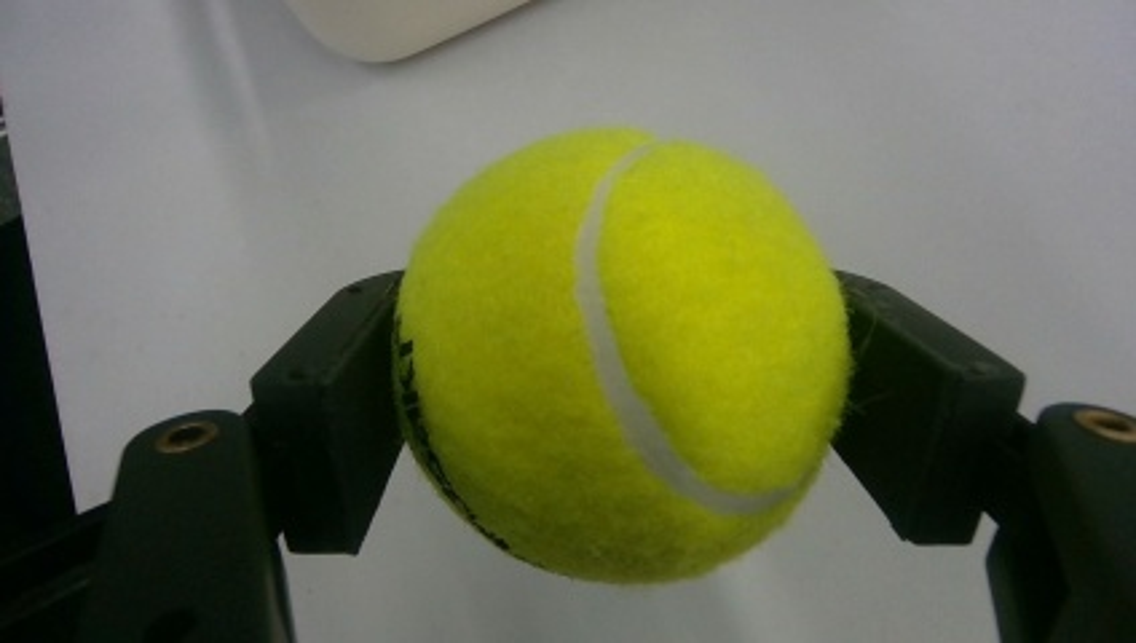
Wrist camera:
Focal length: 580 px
How far should the jaws open to grab the tennis ball?
A) 61 mm
B) 118 mm
A)
Say the depth of the tennis ball.
A) 65 mm
B) 38 mm
C) 111 mm
A)
